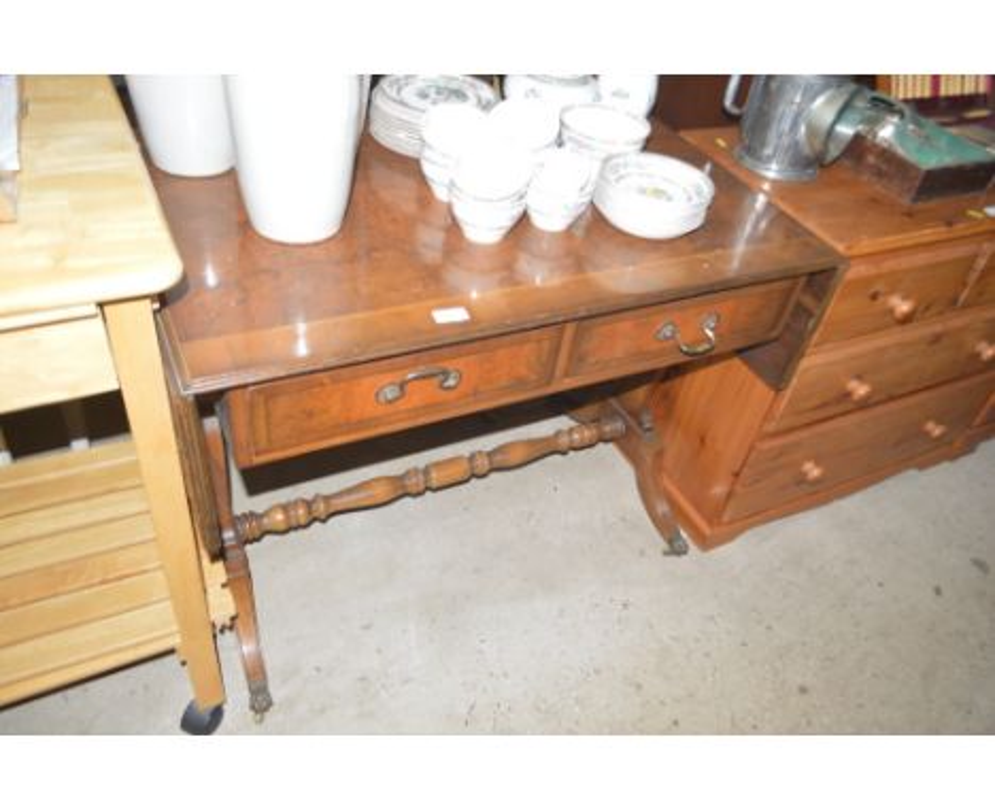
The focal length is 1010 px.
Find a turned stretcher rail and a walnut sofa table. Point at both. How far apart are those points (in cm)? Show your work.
Turned stretcher rail: at (422, 481), depth ~ 179.0 cm
Walnut sofa table: at (460, 330), depth ~ 120.6 cm
Difference across the image ~ 24.2 cm
Depth difference = 179.0 - 120.6 = 58.4 cm
Distance = sqrt(difference across the image**2 + depth difference**2) = sqrt(24.2**2 + 58.4**2) = 63.2 cm
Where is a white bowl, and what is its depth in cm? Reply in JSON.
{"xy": [653, 196], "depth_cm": 144.9}
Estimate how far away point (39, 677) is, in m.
1.321
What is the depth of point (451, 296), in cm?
125.2
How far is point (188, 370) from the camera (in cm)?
109.5
